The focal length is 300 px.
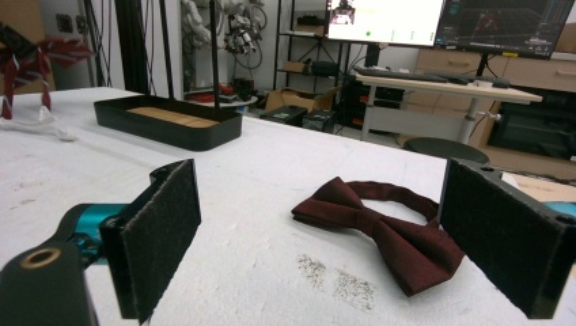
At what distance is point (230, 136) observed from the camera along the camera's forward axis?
0.39 m

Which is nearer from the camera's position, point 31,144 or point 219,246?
point 219,246

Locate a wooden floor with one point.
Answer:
(163,120)

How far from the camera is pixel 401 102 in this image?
2.35 meters

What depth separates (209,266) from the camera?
181mm

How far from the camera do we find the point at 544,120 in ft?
6.62

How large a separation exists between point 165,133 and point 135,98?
156mm

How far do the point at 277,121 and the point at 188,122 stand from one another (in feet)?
4.16

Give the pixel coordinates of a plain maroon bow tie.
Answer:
(381, 220)

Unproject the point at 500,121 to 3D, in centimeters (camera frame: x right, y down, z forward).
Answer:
(152.6, -29.4, 210.4)

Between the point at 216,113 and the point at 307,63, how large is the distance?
2886mm

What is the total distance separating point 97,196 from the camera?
24.3cm

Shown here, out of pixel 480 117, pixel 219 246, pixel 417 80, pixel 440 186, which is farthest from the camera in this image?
pixel 480 117

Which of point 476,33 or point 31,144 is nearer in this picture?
point 31,144

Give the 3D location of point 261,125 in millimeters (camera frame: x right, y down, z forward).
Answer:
(-43, -59, 478)

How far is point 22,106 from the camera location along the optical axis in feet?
1.53

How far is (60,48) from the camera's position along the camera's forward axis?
0.42m

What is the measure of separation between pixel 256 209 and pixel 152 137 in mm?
208

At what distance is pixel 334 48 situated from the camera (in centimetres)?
312.1
